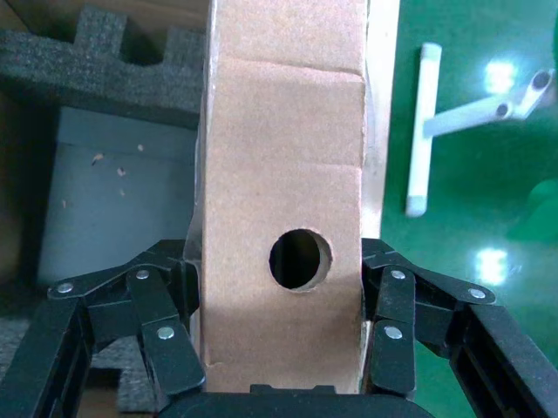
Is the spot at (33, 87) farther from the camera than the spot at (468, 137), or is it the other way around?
spot at (468, 137)
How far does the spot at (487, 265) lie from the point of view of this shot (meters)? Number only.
1.42
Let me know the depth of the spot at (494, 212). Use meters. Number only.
1.41
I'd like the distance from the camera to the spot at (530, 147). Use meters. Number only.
1.44
